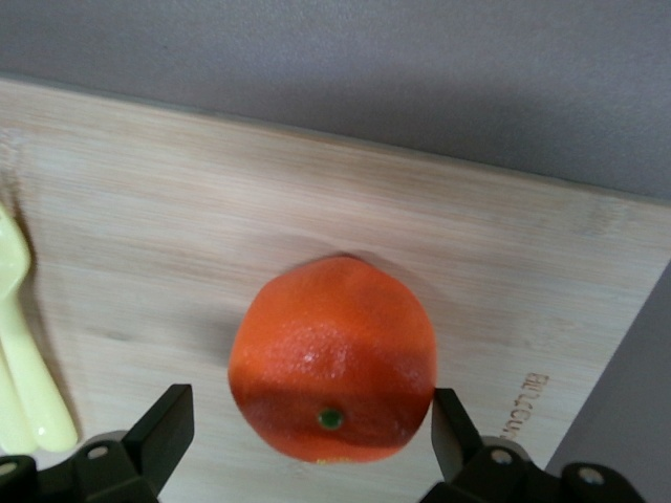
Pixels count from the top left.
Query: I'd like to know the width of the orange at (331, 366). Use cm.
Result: 7.2 cm.
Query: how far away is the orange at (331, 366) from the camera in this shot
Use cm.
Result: 12.6 cm.
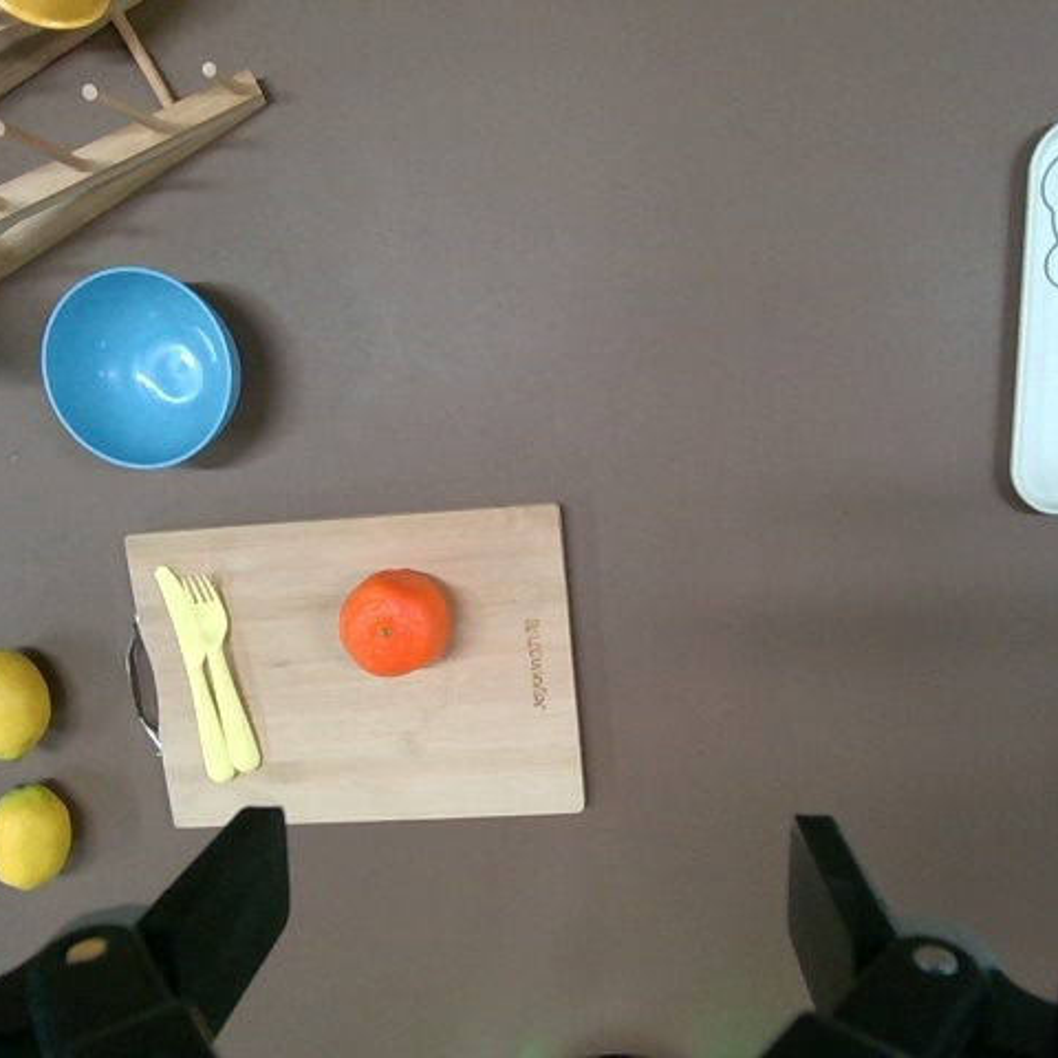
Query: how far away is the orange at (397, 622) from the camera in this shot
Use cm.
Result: 57.7 cm.
